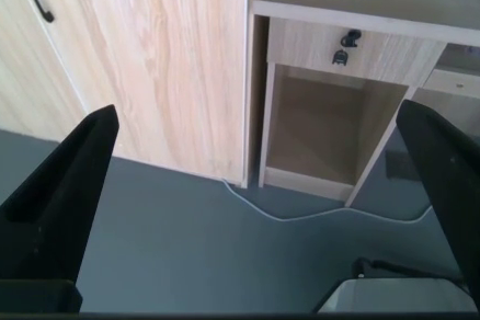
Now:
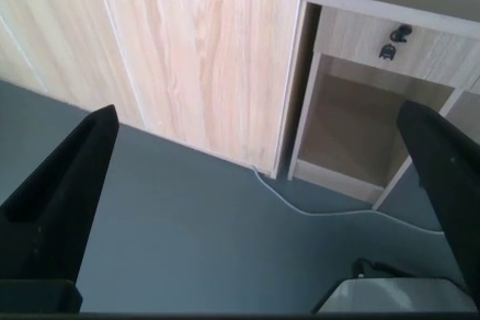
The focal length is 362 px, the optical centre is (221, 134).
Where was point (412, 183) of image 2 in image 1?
[380, 176]
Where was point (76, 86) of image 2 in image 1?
[27, 116]
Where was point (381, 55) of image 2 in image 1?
[335, 61]
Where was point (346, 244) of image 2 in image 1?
[324, 246]
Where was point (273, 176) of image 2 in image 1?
[244, 186]
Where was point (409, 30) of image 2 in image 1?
[358, 34]
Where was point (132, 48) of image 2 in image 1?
[80, 74]
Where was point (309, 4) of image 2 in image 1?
[257, 17]
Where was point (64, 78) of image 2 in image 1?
[12, 109]
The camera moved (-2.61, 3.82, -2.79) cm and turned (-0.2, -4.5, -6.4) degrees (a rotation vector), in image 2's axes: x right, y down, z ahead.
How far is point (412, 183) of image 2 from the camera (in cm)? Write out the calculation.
Match in image 1: (380, 176)
Lens distortion: small
With the camera's turn undone = (380, 176) rotated by (0.2, 4.5, 6.4) degrees = (409, 196)
Parallax in y = 196 − 183 = 13 px
Pixels from centre = 196 − 134 = 62 px
Depth = (focal length × move down − pixels from centre × move ahead) ÷ parallax = (362 × 3.82 − 62 × (-2.79)) ÷ 13 = (1382.84 − (-172.98)) ÷ 13 = 1555.82 ÷ 13 = 119.7 cm
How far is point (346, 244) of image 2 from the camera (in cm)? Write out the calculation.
Match in image 1: (324, 246)
Lens distortion: small
With the camera's turn undone = (324, 246) rotated by (0.2, 4.5, 6.4) degrees = (342, 260)
Parallax in y = 260 − 244 = 16 px
Pixels from centre = 260 − 134 = 126 px
Depth = (focal length × move down − pixels from centre × move ahead) ÷ parallax = (362 × 3.82 − 126 × (-2.79)) ÷ 16 = (1382.84 − (-351.54)) ÷ 16 = 1734.38 ÷ 16 = 108.4 cm
